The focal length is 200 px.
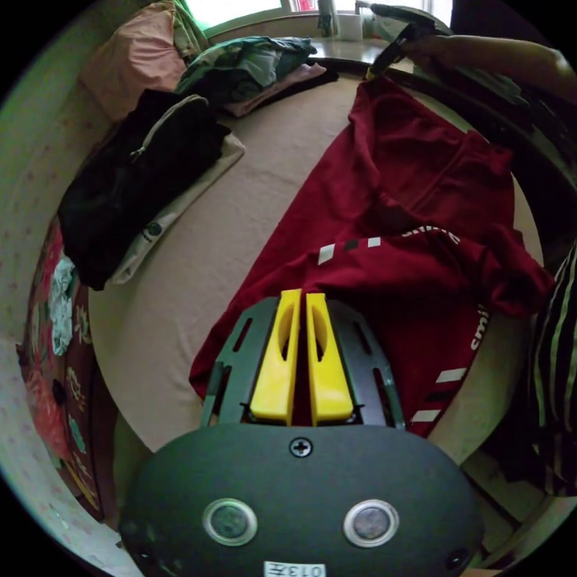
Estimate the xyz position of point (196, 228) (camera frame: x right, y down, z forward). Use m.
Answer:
(-0.174, -0.112, 0.342)

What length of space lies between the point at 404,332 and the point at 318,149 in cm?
36.0

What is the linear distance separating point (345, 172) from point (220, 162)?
10.01 inches

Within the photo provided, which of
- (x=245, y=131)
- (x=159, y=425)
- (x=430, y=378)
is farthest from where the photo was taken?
(x=245, y=131)

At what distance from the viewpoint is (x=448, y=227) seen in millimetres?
233

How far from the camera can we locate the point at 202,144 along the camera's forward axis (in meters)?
0.313

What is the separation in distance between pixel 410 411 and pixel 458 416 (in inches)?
3.76

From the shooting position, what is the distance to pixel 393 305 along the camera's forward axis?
0.229 metres

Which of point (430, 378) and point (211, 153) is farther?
point (211, 153)

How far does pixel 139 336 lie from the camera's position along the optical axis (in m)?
0.321

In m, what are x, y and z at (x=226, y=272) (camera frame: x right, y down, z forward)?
(-0.099, -0.026, 0.308)

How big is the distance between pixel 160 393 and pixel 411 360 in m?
0.411

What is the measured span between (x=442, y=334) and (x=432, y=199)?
0.216 meters

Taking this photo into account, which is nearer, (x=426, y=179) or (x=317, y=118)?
(x=426, y=179)

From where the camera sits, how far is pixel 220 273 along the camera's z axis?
12.20 inches

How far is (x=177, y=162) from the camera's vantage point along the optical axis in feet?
0.969

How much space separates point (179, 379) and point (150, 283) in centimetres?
19.2

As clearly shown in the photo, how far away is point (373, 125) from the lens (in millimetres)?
298

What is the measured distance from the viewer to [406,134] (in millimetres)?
276

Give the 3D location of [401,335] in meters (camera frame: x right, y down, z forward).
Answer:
(0.144, 0.060, 0.222)

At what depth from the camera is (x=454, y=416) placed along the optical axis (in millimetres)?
182

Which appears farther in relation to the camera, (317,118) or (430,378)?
(317,118)

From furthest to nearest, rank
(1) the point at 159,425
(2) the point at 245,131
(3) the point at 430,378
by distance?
(2) the point at 245,131 → (1) the point at 159,425 → (3) the point at 430,378
